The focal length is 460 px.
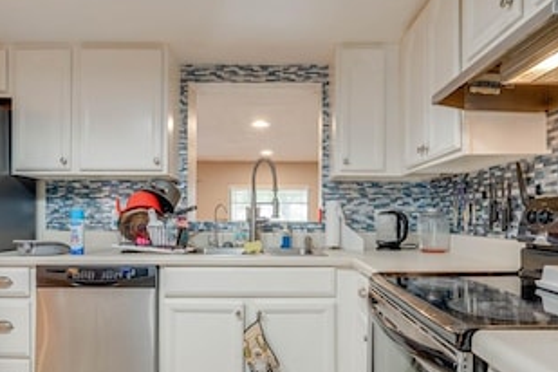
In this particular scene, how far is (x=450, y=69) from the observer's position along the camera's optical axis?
5.83 feet

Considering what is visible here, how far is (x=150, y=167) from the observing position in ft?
8.39

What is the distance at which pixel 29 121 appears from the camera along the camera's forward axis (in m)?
2.57

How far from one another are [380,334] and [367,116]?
1460 mm

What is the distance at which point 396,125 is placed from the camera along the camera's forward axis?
2542 millimetres

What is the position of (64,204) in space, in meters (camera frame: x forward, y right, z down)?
(2.80, -1.31, 0.13)

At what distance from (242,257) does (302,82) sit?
49.9 inches

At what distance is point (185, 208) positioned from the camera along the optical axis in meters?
2.70

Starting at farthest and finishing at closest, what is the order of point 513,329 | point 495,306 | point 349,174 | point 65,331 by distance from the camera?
point 349,174 > point 65,331 > point 495,306 > point 513,329

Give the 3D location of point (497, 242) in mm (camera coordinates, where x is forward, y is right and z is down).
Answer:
(1952, 951, 254)

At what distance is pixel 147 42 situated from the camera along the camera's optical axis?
2599 millimetres

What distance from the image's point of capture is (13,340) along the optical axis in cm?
217

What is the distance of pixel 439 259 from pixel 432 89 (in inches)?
30.2

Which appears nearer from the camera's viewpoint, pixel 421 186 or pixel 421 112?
pixel 421 112

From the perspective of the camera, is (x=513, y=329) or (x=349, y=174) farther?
(x=349, y=174)

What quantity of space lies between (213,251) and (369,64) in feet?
4.48

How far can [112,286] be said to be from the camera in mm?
2145

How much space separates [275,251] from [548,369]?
206cm

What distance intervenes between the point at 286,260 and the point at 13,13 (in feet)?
5.78

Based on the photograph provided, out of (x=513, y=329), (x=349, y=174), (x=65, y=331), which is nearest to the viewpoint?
(x=513, y=329)

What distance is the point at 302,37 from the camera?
8.19 feet

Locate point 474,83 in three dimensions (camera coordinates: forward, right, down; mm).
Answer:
(1469, 621, -318)

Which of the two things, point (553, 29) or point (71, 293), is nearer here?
point (553, 29)
